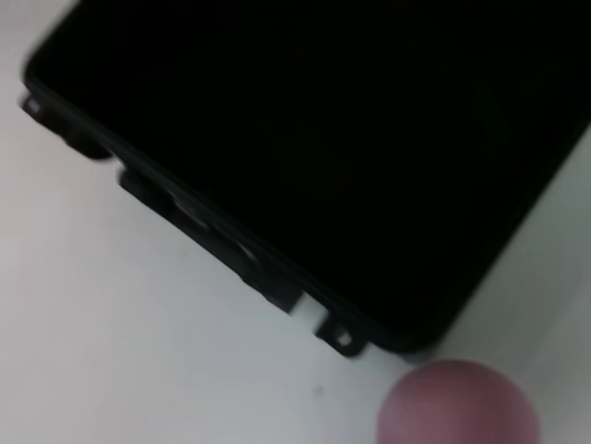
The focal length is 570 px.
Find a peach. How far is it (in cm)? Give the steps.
Pixel: (457, 406)
Edges: (384, 401), (529, 401)
Size in pixels = 529 - 384 = 145 px
Actual size ~ 6.8 cm
Distance from the camera = focal length * actual size / size in pixels = 570 * 6.8 / 145 = 26.7 cm
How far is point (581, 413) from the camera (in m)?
0.265
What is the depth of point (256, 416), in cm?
31.3
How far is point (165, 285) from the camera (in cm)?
35.8
